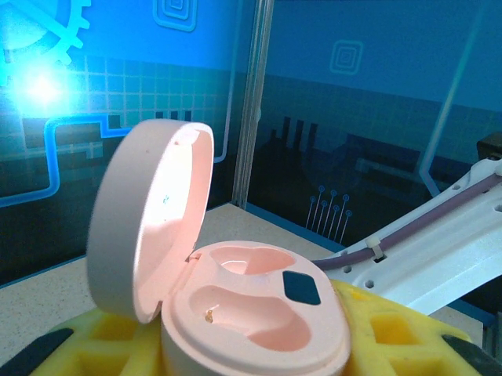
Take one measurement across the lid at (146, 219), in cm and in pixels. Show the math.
Real size ≈ 3.8 cm
Endpoints: (118, 313), (176, 120)
Apparent size = sqrt((176 - 118)^2 + (313 - 120)^2) = 202 px
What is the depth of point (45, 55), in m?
0.50
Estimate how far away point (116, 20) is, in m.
0.57
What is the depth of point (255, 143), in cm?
96.6
